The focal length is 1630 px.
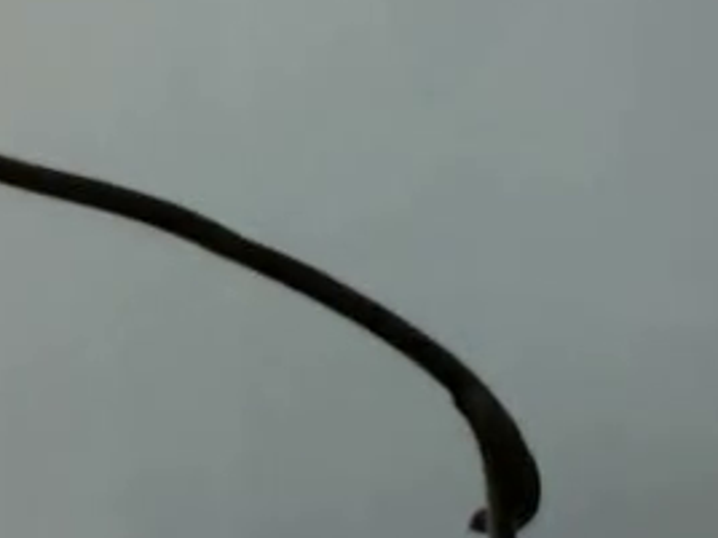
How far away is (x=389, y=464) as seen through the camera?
5.33 inches

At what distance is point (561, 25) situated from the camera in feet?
0.44

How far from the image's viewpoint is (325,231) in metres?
0.14

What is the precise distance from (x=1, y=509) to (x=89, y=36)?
0.137ft

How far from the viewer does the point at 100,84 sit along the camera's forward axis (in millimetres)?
142

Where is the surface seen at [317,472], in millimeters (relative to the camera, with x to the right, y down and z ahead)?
(-4, 17, 137)

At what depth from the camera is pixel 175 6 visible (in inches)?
5.56

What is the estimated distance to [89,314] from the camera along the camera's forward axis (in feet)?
0.46

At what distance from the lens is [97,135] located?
0.14 metres

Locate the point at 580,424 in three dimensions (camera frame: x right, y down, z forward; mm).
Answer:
(18, 13, 132)

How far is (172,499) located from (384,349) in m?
0.02

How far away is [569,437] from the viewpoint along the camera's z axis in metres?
0.13

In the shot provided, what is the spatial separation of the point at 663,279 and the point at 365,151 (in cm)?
2.7

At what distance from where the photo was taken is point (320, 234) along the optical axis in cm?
13.8

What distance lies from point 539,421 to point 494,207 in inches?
0.71

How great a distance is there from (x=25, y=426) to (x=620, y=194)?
55mm

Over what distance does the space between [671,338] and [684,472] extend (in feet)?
0.04

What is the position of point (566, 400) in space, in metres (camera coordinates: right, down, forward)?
(0.017, 0.011, 0.133)
